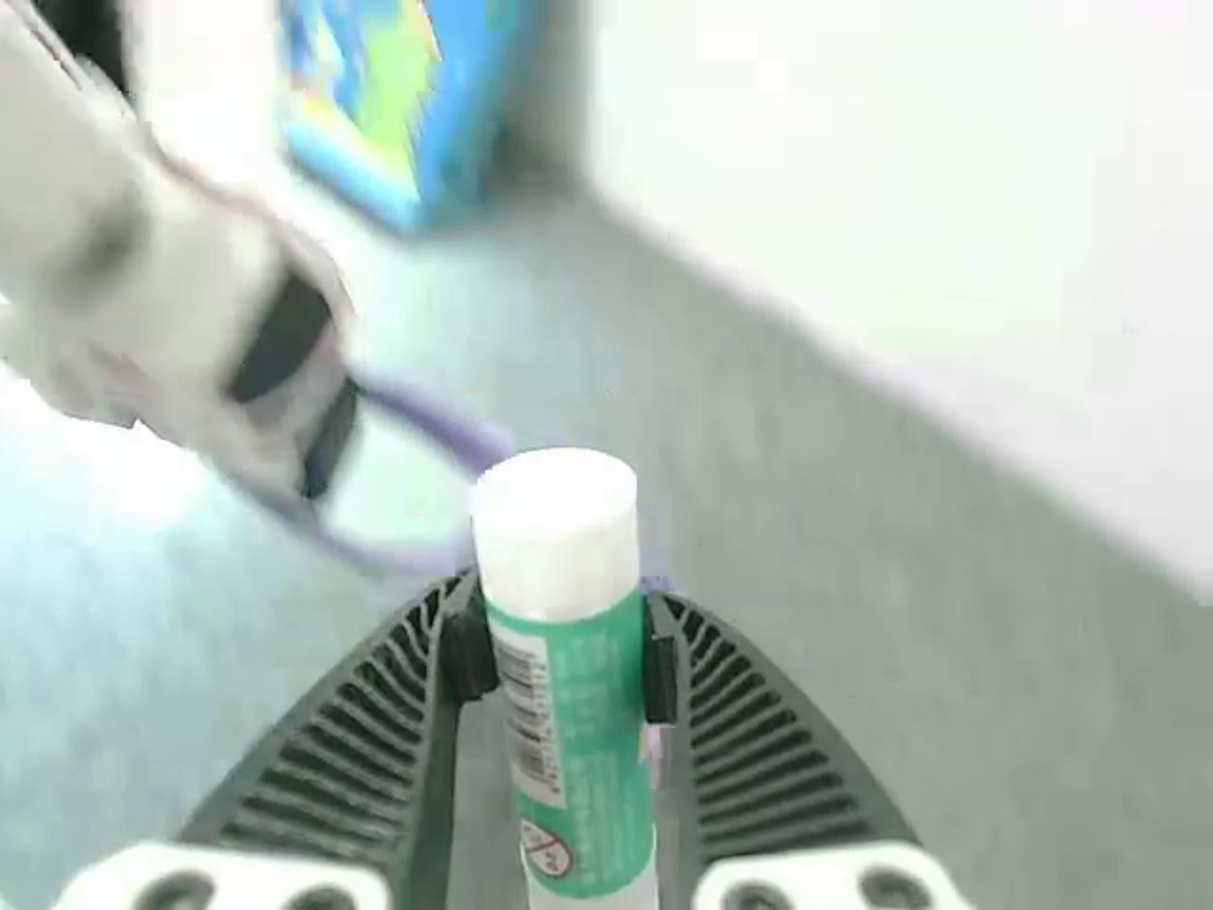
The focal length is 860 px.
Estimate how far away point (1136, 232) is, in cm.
40.7
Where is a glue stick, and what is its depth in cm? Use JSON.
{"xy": [560, 664], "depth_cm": 12.0}
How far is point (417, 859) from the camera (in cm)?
8.2
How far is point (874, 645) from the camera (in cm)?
41.8
